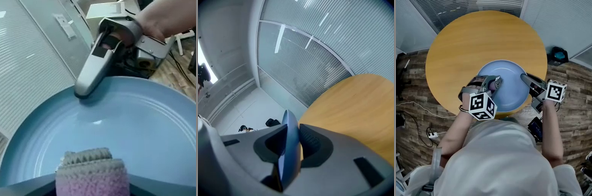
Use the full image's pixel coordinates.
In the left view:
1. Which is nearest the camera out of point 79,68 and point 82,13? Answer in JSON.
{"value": "point 79,68"}
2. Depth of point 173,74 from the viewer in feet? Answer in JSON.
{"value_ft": 5.8}
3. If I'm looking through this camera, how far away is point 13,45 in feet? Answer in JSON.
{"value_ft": 2.7}
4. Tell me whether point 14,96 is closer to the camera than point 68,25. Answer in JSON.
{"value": true}
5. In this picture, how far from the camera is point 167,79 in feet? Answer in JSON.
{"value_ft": 5.7}
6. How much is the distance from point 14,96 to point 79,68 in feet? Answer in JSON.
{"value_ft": 3.6}
